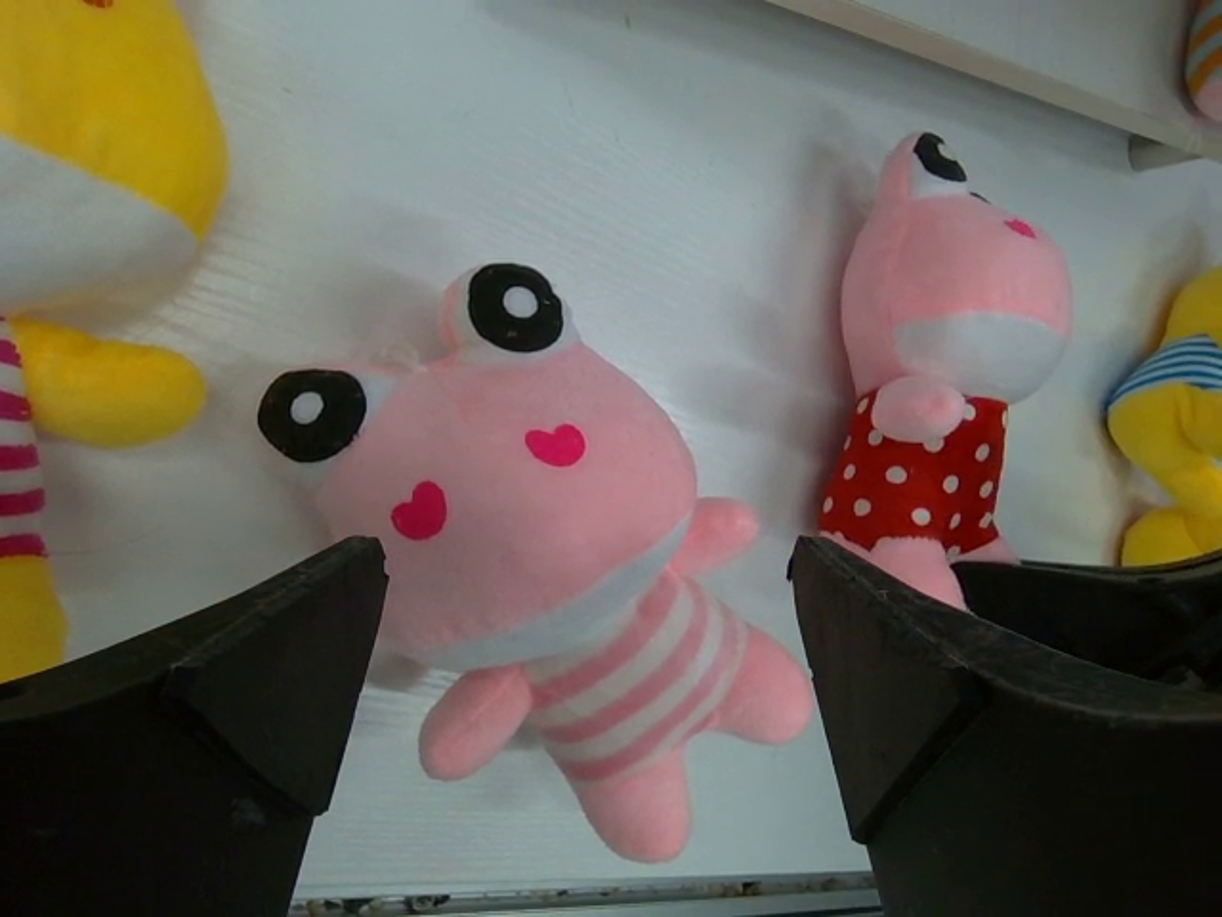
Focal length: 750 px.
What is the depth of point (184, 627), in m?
0.097
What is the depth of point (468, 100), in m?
0.258
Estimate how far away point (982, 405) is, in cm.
30.9
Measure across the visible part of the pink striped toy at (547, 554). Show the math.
Physical size ~ 19.0 cm
Edge pixels: (442, 333), (685, 843)
Apparent size = sqrt((685 - 442)**2 + (843 - 333)**2) = 565 px
